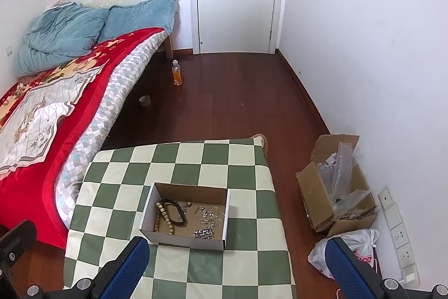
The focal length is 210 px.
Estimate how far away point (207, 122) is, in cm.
138.8
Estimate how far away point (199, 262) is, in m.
0.438
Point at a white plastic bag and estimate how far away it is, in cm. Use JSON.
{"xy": [361, 241], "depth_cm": 70.9}
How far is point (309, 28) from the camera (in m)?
1.277
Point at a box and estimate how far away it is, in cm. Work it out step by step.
Position in the image: (216, 199)
Edges: (144, 211), (227, 220)
Size in pixels = sqrt((227 - 144)^2 + (220 - 211)^2) = 83 px
Real size ≈ 19.6 cm
Distance = focal length * real size / size in pixels = 210 * 19.6 / 83 = 49.6 cm
